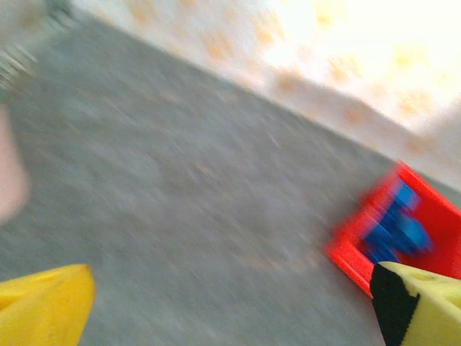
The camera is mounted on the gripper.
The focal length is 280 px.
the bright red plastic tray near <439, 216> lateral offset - Right by 11.3 inches.
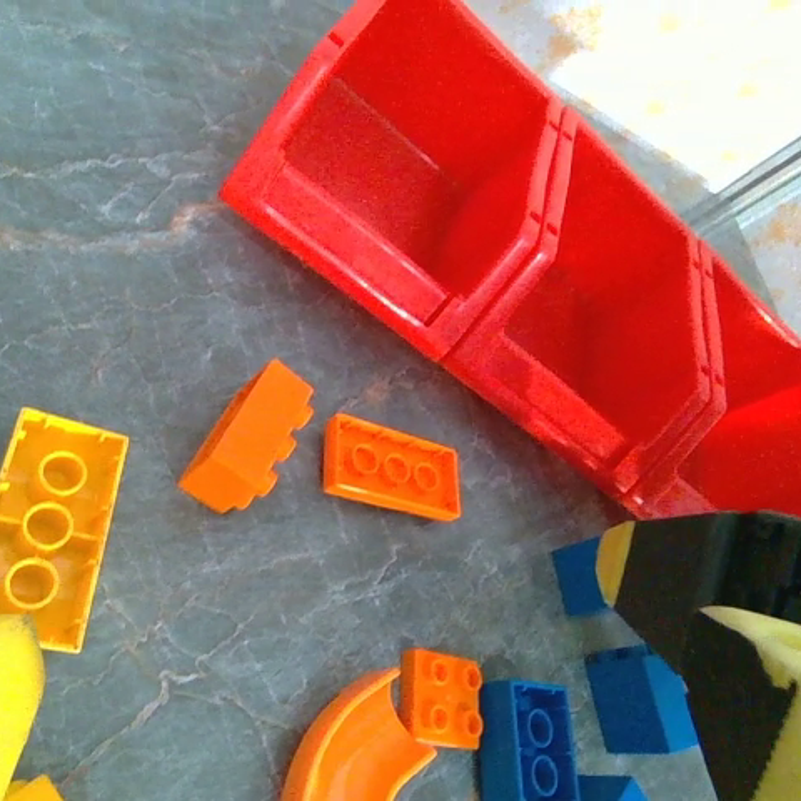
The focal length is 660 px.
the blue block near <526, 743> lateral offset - Right by 2.5 inches.
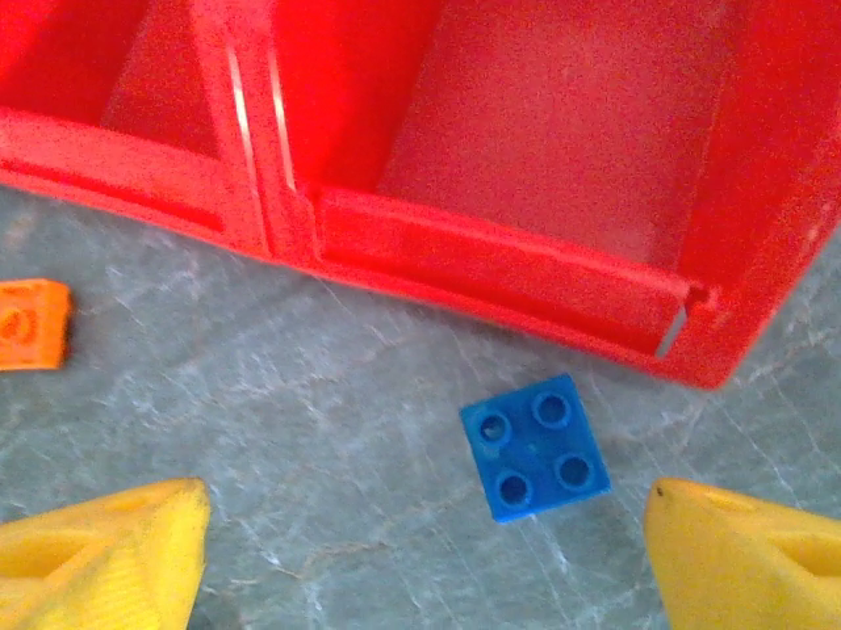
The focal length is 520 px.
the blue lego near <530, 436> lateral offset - Right by 1.1 inches.
